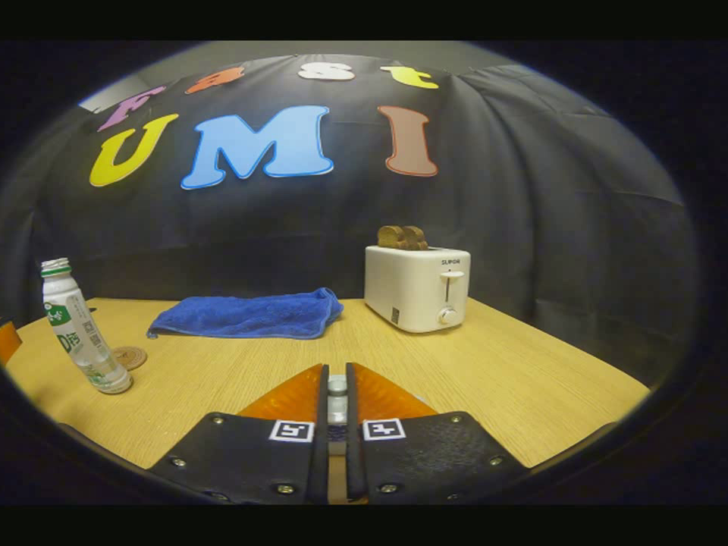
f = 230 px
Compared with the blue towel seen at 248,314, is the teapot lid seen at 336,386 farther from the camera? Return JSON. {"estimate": false}
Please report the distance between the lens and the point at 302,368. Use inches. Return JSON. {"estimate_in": 9.8}
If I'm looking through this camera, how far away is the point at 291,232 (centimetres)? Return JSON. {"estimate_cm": 47.7}
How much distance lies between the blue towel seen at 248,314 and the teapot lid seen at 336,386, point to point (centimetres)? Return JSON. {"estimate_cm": 30.6}
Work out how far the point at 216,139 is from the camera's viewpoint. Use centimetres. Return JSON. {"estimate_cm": 36.4}
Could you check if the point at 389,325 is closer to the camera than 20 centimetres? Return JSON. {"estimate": false}
